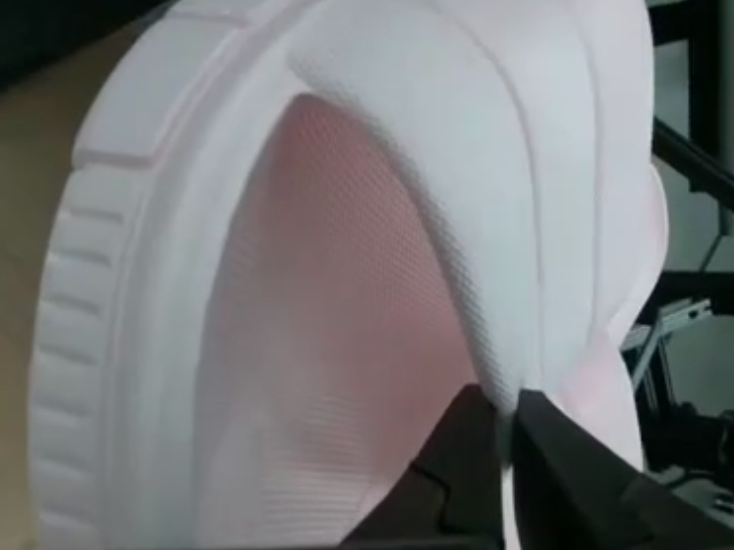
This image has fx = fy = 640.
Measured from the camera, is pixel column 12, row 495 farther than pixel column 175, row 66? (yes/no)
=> yes
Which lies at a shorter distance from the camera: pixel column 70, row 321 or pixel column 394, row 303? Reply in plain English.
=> Closer: pixel column 70, row 321
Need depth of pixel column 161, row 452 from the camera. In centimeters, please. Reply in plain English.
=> Around 9 centimetres.
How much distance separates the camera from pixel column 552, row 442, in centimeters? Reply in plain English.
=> About 8 centimetres from the camera.
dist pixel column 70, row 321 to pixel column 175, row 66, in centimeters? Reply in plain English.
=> Straight line: 4 centimetres.
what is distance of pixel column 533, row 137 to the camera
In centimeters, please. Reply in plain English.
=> It's 11 centimetres away.
